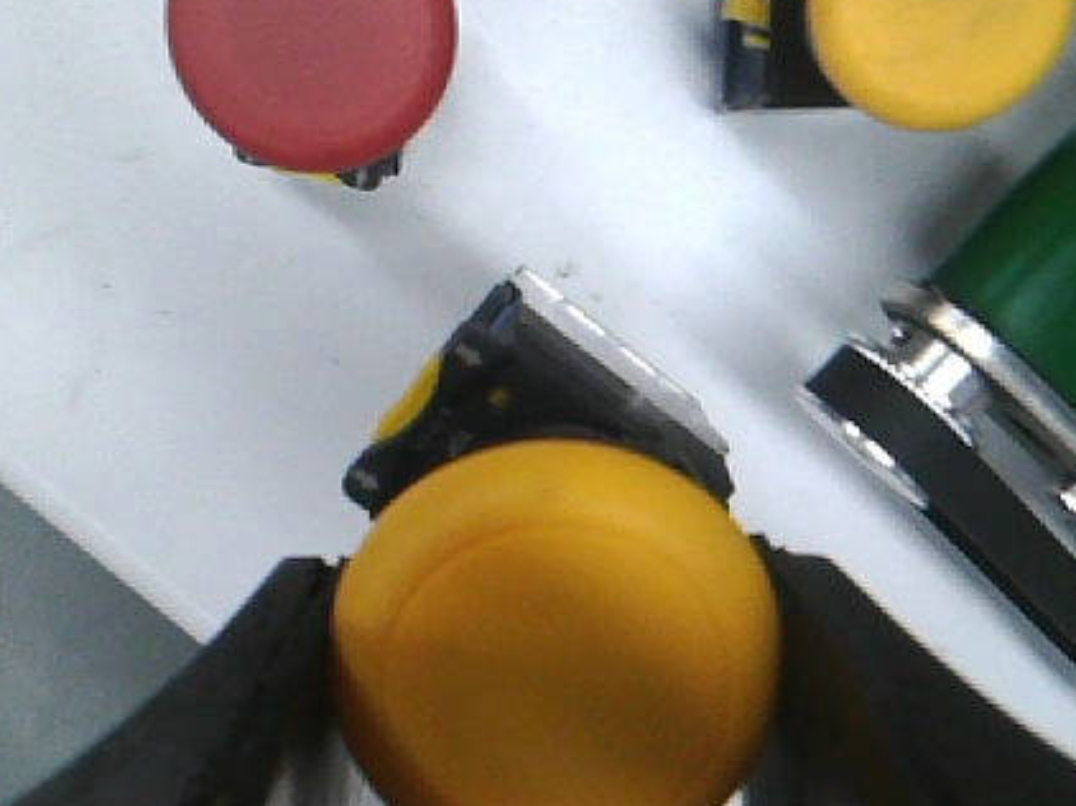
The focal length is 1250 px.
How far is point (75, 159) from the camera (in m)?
0.241
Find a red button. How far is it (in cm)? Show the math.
Pixel: (314, 21)
Edge pixels: (169, 25), (455, 25)
Size in pixels = 455 - 169 = 286 px
Physical size ~ 3.8 cm
Depth = focal length * physical size / size in pixels = 1250 * 3.8 / 286 = 16.6 cm
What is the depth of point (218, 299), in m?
0.248
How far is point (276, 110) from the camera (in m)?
0.169
